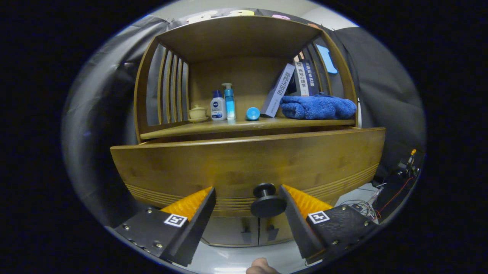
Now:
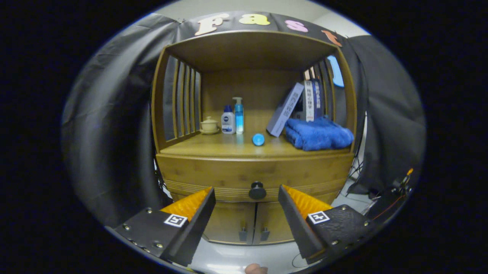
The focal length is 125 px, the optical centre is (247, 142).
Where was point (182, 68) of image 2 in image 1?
[169, 57]
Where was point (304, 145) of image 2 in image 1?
[306, 113]
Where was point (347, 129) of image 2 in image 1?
[348, 100]
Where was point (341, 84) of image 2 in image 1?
[333, 71]
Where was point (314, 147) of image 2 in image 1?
[318, 115]
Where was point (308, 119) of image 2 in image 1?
[303, 98]
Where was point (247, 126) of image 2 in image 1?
[238, 112]
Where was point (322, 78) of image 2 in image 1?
[312, 59]
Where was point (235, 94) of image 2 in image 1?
[224, 81]
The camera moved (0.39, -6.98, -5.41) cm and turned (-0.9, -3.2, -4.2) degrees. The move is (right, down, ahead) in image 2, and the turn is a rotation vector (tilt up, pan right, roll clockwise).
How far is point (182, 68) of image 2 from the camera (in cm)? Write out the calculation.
Match in image 1: (169, 57)
Lens distortion: too large to triangulate
Estimated depth ≈ 35.8 cm
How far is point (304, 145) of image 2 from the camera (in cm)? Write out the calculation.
Match in image 1: (306, 113)
Lens distortion: too large to triangulate
Estimated depth ≈ 27.3 cm
